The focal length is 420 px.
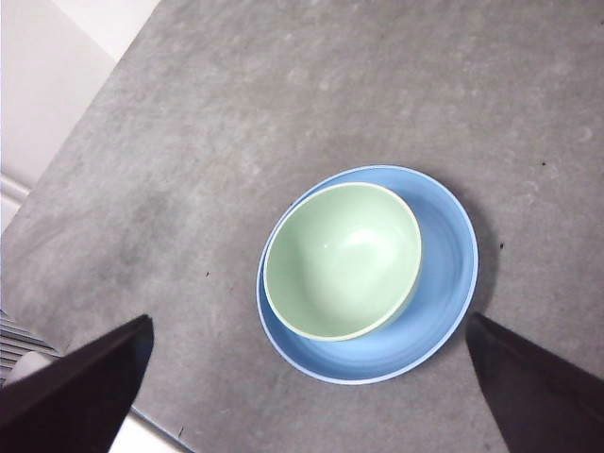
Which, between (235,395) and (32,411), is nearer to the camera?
(32,411)

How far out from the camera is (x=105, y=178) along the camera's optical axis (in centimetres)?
65.1

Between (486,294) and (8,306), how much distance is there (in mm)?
639

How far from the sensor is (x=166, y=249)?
20.26 inches

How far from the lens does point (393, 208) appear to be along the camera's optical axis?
35.5 cm

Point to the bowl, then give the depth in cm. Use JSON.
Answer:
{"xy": [342, 261], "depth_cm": 39.7}

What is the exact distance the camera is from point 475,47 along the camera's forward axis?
44.3cm

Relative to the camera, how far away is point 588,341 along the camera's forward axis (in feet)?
0.941

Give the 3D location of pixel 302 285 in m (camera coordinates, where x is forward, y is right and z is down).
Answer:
(0.385, -0.006, 0.055)

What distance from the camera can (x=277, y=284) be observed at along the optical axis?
0.366 metres

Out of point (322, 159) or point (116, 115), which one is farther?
point (116, 115)

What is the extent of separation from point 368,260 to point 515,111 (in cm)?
19.0

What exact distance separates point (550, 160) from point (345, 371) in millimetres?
241

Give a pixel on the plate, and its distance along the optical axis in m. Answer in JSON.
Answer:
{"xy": [444, 284], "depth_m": 0.347}

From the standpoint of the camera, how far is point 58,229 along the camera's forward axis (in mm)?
643

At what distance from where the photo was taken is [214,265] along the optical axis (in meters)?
0.468

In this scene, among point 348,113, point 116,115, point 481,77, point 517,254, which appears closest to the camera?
point 517,254

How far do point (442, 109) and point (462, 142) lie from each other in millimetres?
48

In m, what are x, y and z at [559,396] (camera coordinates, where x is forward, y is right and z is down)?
(0.083, 0.048, 0.033)
